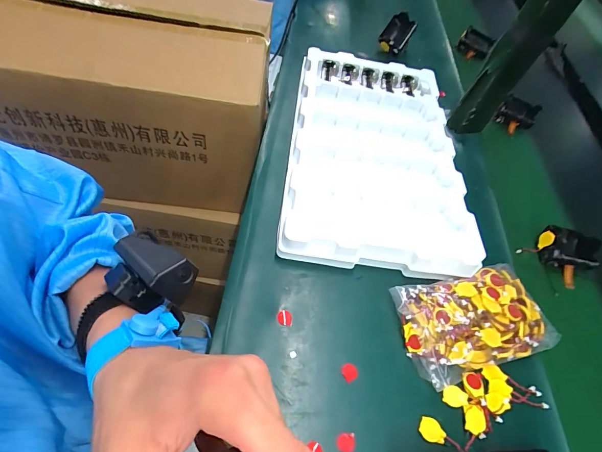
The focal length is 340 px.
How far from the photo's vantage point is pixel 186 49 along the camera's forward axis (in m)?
0.573

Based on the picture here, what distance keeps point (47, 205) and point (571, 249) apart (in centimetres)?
60.9

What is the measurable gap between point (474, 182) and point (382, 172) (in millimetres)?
136

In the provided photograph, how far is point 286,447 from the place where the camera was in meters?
0.138

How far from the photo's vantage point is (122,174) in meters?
0.606

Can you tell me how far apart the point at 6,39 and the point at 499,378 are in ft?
2.893

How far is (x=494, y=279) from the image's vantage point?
1.314 ft

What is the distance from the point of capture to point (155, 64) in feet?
1.943

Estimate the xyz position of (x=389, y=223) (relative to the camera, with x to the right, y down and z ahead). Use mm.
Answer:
(113, -4, 440)

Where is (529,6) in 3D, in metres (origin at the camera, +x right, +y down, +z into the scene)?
(0.278, -0.267, 0.418)

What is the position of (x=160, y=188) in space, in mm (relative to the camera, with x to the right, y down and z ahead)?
(-261, -70, 636)

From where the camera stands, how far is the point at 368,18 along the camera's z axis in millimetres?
893

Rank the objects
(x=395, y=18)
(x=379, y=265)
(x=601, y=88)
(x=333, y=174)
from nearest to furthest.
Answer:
(x=379, y=265), (x=333, y=174), (x=395, y=18), (x=601, y=88)

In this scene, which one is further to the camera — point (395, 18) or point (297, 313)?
point (395, 18)

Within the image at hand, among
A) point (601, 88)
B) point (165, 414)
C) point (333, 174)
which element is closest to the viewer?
point (165, 414)

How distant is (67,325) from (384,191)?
1.262 feet

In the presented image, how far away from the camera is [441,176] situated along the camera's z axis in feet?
1.611

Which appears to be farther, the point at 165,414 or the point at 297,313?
the point at 297,313

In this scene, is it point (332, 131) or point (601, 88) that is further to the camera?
point (601, 88)

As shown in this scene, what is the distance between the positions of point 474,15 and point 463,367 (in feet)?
4.108

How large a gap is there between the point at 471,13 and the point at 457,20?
0.047 metres

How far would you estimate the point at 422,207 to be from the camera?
462mm

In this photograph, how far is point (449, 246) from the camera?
412 mm
